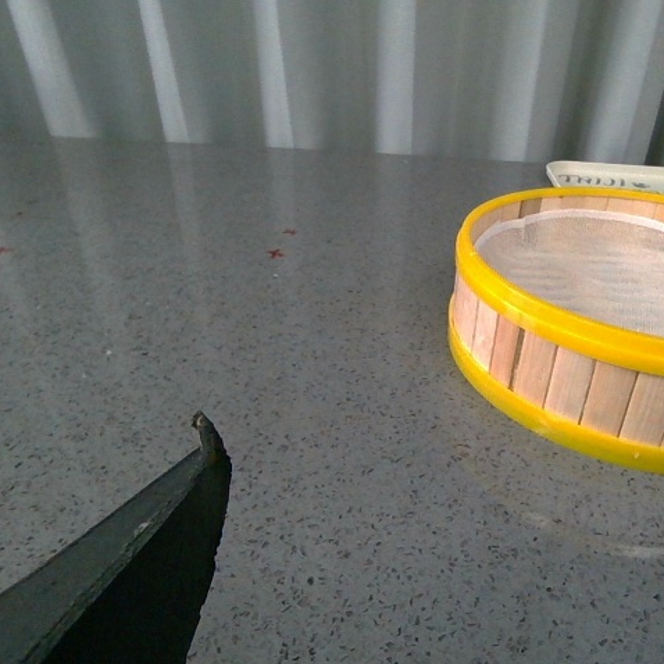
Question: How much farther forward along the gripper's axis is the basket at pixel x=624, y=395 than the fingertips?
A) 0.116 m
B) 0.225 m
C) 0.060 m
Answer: A

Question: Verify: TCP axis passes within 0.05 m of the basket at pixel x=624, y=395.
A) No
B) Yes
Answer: A

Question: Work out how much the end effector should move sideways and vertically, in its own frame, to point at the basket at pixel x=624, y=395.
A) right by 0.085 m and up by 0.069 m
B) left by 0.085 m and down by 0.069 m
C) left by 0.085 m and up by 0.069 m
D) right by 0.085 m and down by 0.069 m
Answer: D

